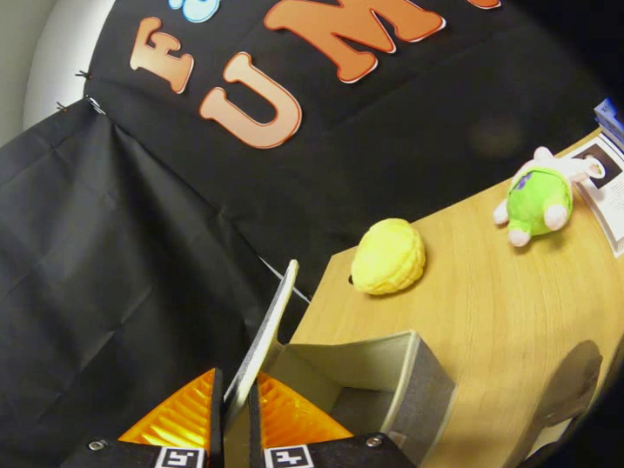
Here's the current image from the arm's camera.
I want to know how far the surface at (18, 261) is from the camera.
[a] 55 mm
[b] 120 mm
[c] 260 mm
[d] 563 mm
d
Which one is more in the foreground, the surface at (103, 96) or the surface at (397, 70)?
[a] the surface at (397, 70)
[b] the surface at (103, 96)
a
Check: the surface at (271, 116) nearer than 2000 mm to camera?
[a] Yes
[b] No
a
